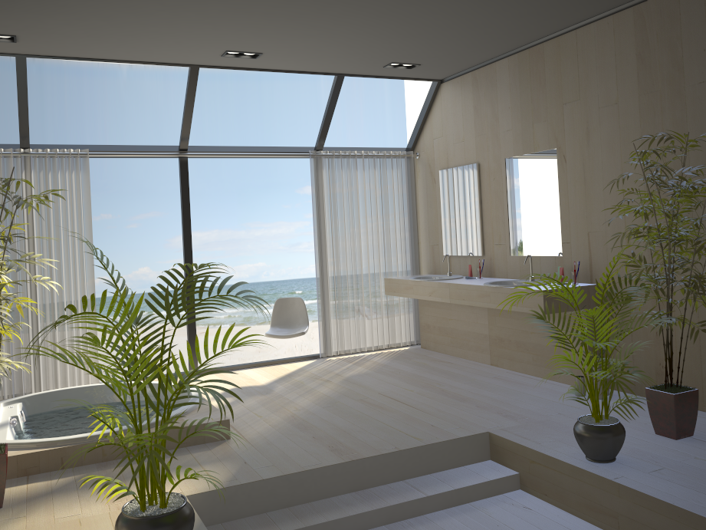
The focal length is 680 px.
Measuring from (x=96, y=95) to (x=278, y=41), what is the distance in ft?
39.2

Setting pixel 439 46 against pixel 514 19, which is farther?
pixel 439 46

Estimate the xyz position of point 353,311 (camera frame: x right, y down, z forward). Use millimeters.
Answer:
(8, 468, 6980)

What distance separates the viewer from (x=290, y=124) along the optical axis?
16969mm

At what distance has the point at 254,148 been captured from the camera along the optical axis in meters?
6.64

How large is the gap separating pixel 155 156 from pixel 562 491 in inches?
175

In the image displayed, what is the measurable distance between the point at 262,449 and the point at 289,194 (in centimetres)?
1329

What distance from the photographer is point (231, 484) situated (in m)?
3.55

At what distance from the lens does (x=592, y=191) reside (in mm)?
5080

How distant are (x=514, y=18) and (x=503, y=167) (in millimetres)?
1499

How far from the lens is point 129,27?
4.63 metres

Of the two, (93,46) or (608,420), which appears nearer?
(608,420)

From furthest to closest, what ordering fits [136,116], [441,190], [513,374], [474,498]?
[136,116] → [441,190] → [513,374] → [474,498]

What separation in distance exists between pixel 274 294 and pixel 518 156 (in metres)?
11.9

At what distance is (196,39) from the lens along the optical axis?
16.3 feet

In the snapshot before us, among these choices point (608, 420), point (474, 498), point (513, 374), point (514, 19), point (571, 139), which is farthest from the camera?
point (513, 374)

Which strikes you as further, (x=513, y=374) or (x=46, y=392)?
(x=513, y=374)

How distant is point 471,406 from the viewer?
4799 millimetres

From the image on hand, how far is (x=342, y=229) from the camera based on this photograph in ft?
22.7

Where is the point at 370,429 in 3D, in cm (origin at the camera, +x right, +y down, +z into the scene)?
(11, 104, 440)

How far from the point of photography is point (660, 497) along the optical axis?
3.10m

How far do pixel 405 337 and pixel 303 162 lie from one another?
34.5ft

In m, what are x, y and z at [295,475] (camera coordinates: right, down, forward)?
(-0.30, 1.11, 3.66)
